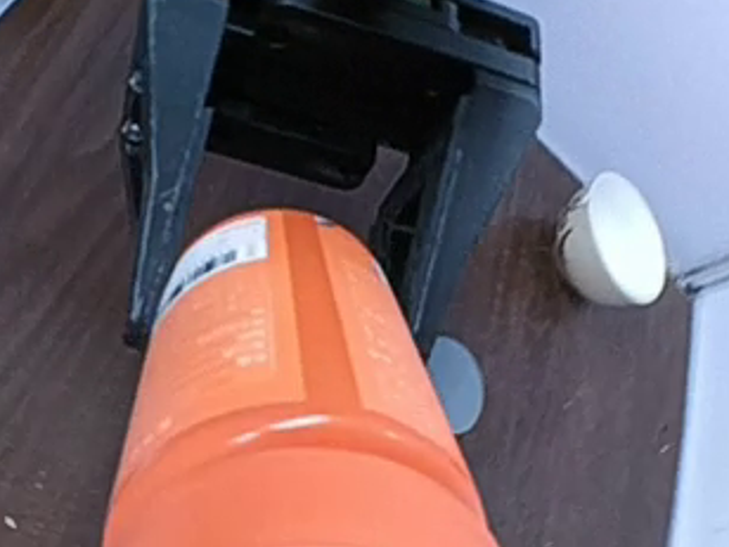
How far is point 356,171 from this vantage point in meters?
0.228

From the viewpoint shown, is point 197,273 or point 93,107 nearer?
point 197,273

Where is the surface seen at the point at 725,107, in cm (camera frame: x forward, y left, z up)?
(72.8, -35.8, 15.8)

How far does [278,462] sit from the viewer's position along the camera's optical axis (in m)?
0.083

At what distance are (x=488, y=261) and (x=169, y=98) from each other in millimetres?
495

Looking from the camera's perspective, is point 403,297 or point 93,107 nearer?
point 403,297

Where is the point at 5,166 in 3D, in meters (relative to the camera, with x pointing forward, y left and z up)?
(0.400, 0.192, 0.057)

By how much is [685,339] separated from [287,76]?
73.4 centimetres

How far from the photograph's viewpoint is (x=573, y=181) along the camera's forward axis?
76.6 cm

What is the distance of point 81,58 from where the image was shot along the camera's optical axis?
0.451 meters

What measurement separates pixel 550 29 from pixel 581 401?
0.339 meters

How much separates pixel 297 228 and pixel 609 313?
24.64 inches

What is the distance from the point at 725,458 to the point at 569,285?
0.846ft

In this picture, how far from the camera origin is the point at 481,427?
0.574 m

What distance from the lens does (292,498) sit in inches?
3.07

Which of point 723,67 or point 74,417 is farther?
point 723,67

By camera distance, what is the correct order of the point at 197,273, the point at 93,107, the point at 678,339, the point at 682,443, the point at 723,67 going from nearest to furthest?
1. the point at 197,273
2. the point at 93,107
3. the point at 723,67
4. the point at 682,443
5. the point at 678,339

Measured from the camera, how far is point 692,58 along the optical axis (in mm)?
696

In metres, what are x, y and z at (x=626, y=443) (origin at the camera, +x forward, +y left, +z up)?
(0.691, -0.237, -0.154)

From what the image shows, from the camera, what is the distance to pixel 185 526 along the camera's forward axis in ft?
0.254

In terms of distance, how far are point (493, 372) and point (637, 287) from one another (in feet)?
0.550

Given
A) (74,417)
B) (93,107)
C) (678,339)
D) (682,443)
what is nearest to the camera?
(74,417)

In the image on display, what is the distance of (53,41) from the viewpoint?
0.441m
